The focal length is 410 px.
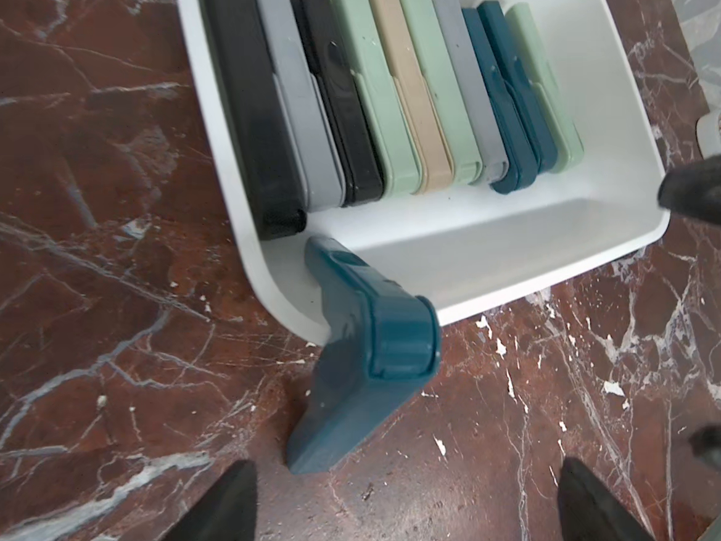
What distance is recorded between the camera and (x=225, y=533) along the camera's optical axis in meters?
0.085

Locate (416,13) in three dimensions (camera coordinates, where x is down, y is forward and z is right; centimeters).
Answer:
(-17.3, 28.5, 4.2)

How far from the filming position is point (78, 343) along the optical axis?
0.695ft

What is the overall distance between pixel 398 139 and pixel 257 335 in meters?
0.142

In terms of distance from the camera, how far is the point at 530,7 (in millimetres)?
359

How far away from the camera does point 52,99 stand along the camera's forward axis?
0.737 feet

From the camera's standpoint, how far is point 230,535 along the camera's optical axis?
88mm

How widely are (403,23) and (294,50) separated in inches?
3.49

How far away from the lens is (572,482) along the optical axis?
0.084 m

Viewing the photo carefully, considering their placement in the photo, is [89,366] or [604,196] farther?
[604,196]

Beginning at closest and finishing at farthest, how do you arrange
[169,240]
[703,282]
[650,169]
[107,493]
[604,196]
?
[107,493] → [169,240] → [650,169] → [604,196] → [703,282]

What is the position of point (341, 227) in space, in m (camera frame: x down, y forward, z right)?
(-0.027, 0.273, -0.010)

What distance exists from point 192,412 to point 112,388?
3.7cm

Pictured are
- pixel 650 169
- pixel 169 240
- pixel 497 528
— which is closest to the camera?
pixel 169 240

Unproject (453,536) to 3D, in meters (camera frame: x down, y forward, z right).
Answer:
(0.158, 0.268, 0.061)

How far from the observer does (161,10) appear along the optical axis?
25.4 centimetres

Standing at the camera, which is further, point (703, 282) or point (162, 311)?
point (703, 282)

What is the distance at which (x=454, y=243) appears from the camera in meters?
0.307

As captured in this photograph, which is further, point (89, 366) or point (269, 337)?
point (269, 337)

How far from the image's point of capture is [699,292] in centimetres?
44.3

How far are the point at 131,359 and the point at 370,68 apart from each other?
204 mm

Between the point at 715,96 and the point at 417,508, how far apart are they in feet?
2.393

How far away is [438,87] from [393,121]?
0.166 ft
